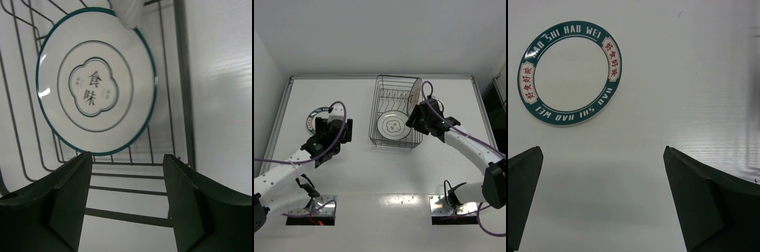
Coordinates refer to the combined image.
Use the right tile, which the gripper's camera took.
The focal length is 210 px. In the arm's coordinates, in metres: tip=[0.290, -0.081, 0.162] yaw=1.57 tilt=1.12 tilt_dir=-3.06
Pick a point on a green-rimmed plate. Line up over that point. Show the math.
Green-rimmed plate: pixel (570, 73)
Spot straight below the gripper: (625, 164)
Error right in the picture ≈ -0.088 m
Error up in the picture ≈ 0.153 m
Picture right, in the arm's axes = (cos(yaw), sin(yaw)) = (cos(1.57), sin(1.57)) = (0.001, 1.000)
Picture up, in the arm's axes = (-sin(yaw), cos(yaw)) = (-1.000, 0.001)
Move = error right × picture right + error up × picture up = -0.088 × (0.001, 1.000) + 0.153 × (-1.000, 0.001) = (-0.153, -0.088) m
Goal = tip + move = (0.290, -0.081) + (-0.153, -0.088) = (0.137, -0.169) m
Length of the move = √((-0.153)² + (-0.088)²) = 0.177 m
Lined up before moving (within 0.02 m)? 0.177 ≥ 0.02, so no
